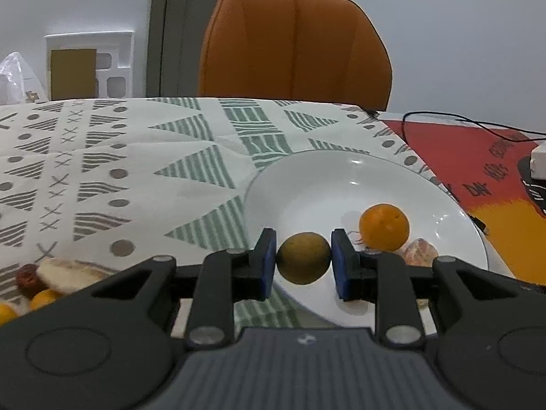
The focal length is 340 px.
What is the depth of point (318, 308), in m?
0.190
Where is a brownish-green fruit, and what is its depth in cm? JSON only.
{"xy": [304, 253], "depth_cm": 12.8}
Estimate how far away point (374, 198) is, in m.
0.325
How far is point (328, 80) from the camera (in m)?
0.799
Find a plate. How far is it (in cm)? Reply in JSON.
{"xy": [320, 193], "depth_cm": 31.0}
